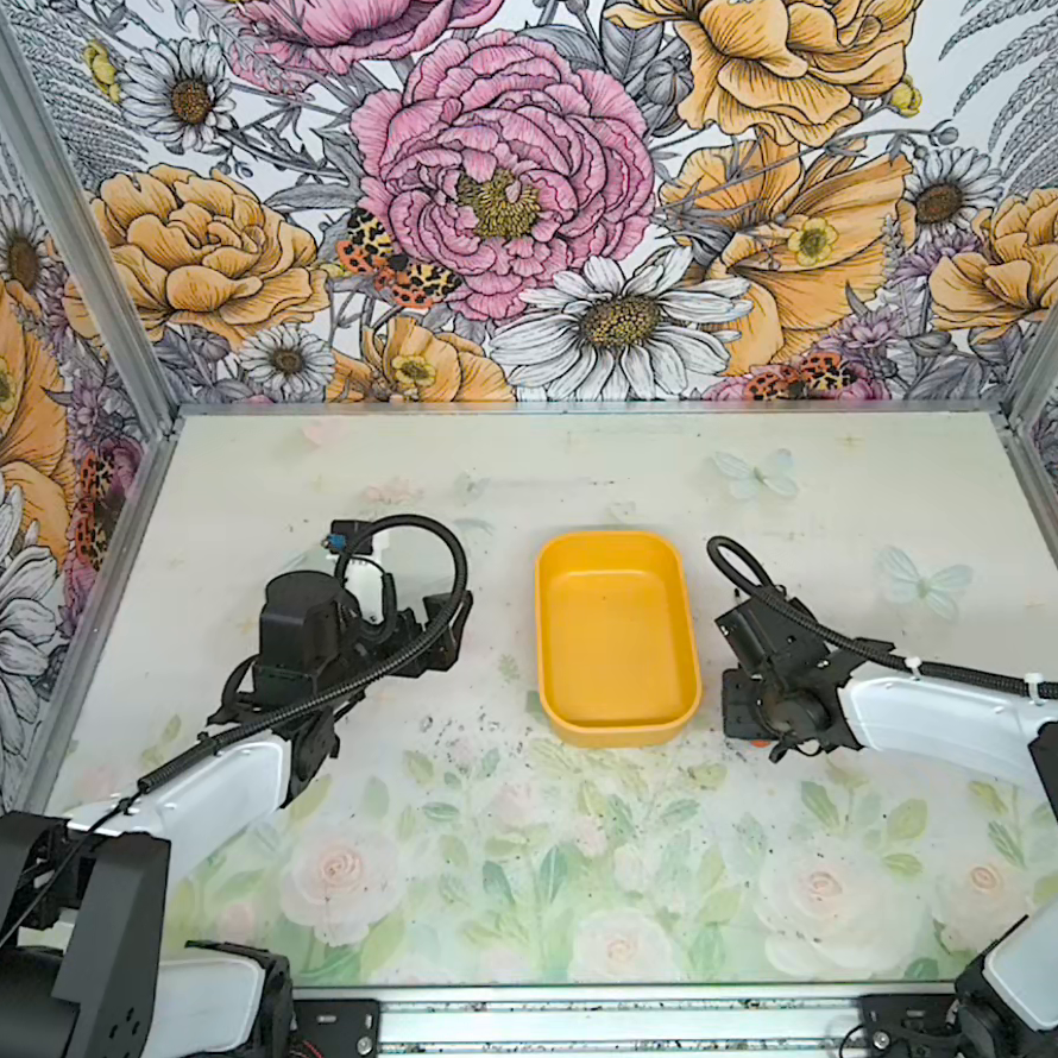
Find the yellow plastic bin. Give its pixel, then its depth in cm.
(617, 654), 99.6 cm
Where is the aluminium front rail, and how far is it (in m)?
(566, 1047), 0.769 m
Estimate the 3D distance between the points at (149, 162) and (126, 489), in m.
0.432
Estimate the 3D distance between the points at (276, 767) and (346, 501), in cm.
54.7
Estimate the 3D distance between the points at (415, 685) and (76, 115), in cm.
70.3
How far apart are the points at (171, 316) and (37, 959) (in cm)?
88.0
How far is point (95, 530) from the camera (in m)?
1.114
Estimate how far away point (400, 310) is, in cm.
115.8
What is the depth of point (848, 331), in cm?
118.7
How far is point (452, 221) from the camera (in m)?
1.061
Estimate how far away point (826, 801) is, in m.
0.895
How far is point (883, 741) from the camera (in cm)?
64.7
